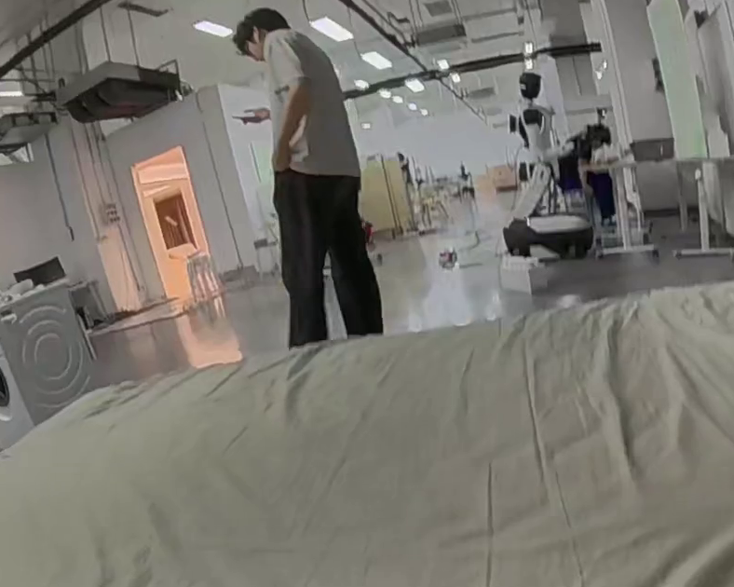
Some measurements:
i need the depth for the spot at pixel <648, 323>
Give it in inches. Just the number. 35.2
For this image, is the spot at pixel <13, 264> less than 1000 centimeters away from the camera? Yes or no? Yes
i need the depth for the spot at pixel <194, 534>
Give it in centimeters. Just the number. 56.7
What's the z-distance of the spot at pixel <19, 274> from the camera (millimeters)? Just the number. 6808
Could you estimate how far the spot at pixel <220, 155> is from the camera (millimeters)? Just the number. 7427
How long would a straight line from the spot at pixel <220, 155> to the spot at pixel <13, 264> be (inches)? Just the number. 134.8
